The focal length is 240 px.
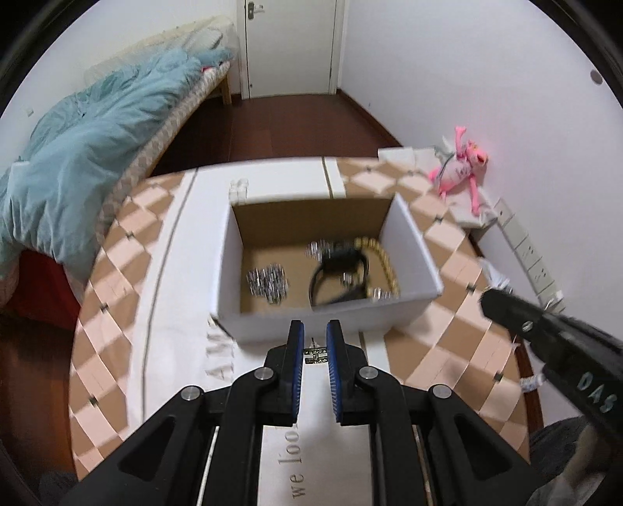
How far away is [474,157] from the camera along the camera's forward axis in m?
0.618

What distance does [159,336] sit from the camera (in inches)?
8.18

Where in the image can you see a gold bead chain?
(386, 259)

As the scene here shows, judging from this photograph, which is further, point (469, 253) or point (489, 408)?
point (469, 253)

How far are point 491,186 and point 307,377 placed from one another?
88.5 cm

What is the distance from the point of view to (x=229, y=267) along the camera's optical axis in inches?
8.00

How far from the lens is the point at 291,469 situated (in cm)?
14.9

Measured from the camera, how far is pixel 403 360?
8.30 inches

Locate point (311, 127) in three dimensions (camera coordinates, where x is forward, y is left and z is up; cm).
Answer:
(142.9, 1.3, 92.9)

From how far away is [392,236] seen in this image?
25.7cm

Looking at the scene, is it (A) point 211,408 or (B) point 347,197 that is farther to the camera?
(B) point 347,197

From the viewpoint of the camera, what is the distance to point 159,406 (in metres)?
0.166

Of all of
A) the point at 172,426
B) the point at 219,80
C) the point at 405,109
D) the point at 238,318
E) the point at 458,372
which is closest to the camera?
the point at 172,426

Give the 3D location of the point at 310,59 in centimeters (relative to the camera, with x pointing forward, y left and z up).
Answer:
(160.8, 2.9, 190.0)

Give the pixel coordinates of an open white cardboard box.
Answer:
[323,317]

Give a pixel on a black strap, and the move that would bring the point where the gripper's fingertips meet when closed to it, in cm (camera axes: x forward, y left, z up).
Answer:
(334,272), offset (12.9, -2.3, 2.6)

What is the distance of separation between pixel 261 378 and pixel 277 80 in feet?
8.080

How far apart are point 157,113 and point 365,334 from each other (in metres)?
0.741

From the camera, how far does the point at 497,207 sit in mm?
654

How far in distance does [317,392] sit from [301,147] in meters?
1.332
